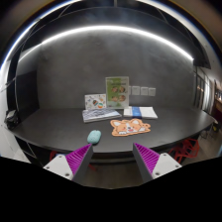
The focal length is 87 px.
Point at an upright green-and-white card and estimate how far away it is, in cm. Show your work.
Pixel: (117, 92)
Edge pixels: (117, 76), (117, 108)
Size in pixels = 108 - 76 = 32 px
Real size ≈ 30.8 cm
Depth = focal length × real size / size in pixels = 87 × 30.8 / 32 = 83.7 cm
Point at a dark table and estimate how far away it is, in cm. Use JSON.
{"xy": [59, 127], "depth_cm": 52.9}
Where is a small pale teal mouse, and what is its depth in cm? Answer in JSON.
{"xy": [94, 137], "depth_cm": 42.0}
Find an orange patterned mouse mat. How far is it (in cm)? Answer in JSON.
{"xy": [129, 126], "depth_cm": 57.5}
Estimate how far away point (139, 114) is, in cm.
71.8
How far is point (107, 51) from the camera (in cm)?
72.6
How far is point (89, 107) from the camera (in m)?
0.85
